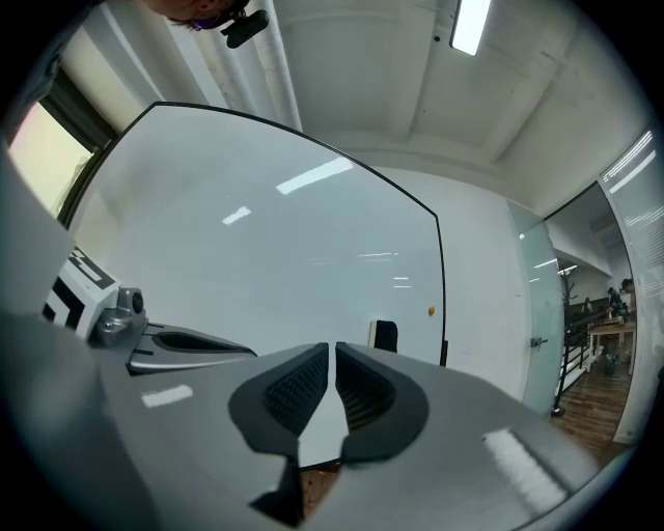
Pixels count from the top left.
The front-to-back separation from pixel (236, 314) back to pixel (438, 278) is 12.7 inches.
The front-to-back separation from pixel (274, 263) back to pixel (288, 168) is 2.2 inches.
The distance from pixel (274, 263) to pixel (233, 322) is 5.2 inches.
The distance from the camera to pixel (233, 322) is 9.6 inches.
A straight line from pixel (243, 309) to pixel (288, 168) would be 13.5 inches long.
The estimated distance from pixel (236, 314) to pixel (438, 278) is 27.0 inches.
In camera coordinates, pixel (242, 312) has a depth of 9.9 inches.
